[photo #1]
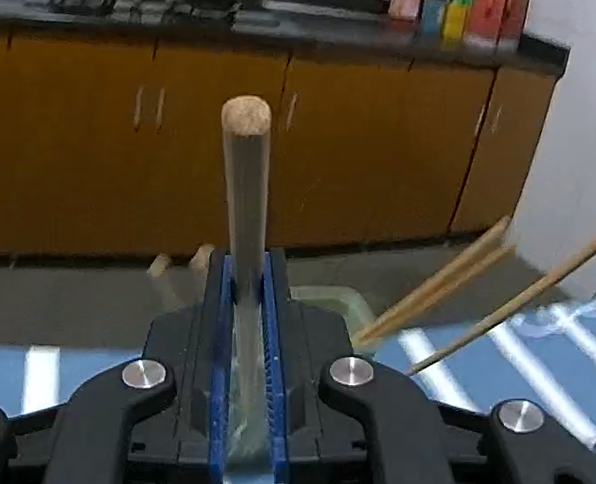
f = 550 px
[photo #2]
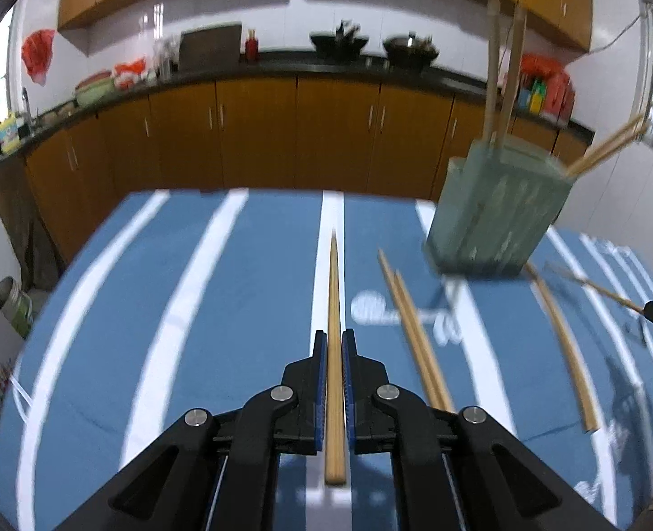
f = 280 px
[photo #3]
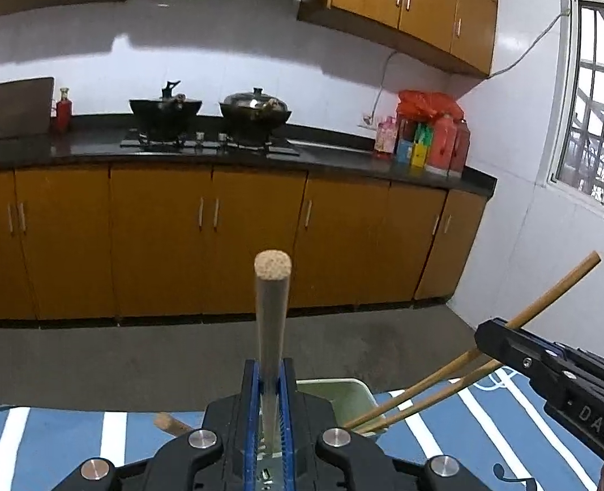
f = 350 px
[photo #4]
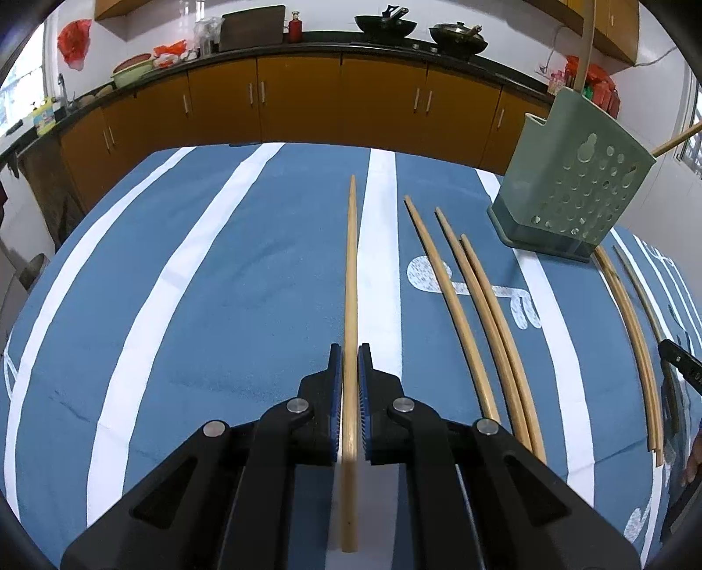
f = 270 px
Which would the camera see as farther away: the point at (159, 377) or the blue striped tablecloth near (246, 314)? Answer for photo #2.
The blue striped tablecloth near (246, 314).

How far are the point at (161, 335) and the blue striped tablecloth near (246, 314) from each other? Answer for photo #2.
~0.08 metres.

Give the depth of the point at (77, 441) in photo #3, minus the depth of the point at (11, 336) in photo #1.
-0.97 metres.

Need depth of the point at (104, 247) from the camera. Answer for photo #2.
~0.27 metres.

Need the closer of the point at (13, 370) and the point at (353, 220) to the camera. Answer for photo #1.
The point at (13, 370).

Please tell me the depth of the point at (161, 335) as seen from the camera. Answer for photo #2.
~0.20 metres.

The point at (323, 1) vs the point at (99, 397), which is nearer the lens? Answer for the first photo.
The point at (99, 397).

